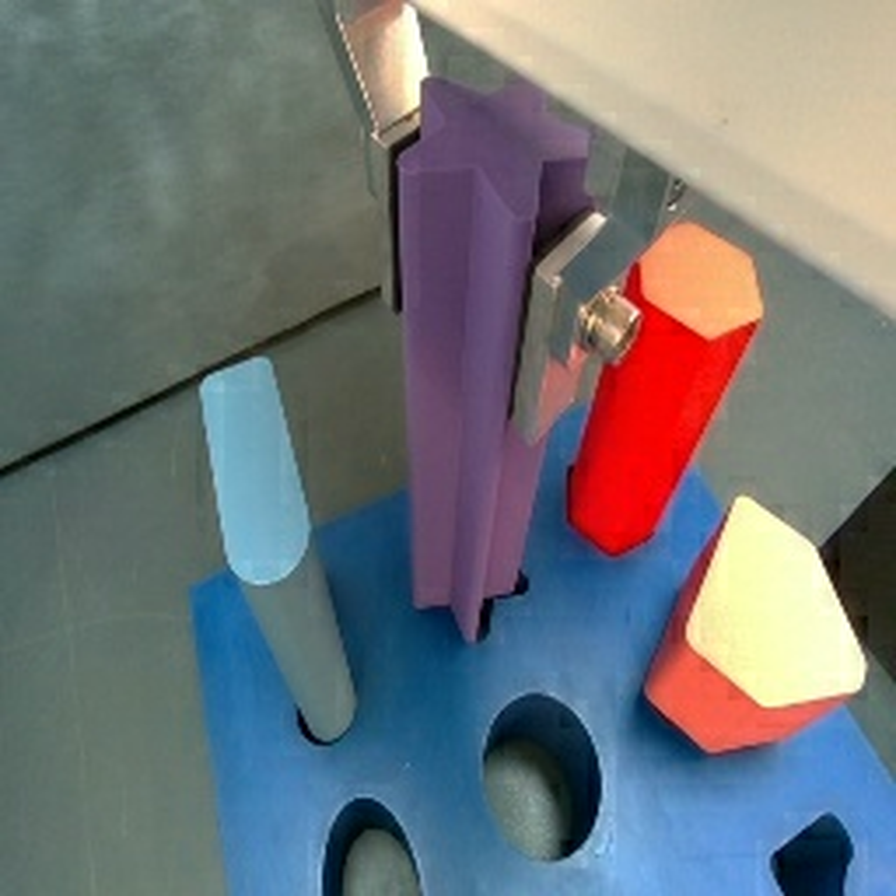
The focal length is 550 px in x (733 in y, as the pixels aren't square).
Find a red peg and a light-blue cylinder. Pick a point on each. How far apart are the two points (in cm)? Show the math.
Red peg: at (649, 407), depth ≈ 18.4 cm
Light-blue cylinder: at (274, 526), depth ≈ 13.1 cm
Difference in the image plane ≈ 11.3 cm
Depth difference = 18.4 - 13.1 = 5.3 cm
Straight-line distance = √(difference in the image plane² + depth difference²) = √(11.3² + 5.3²) = 12.5 cm
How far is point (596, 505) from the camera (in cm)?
22.8
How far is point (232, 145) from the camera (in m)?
0.333
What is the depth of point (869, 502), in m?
0.253
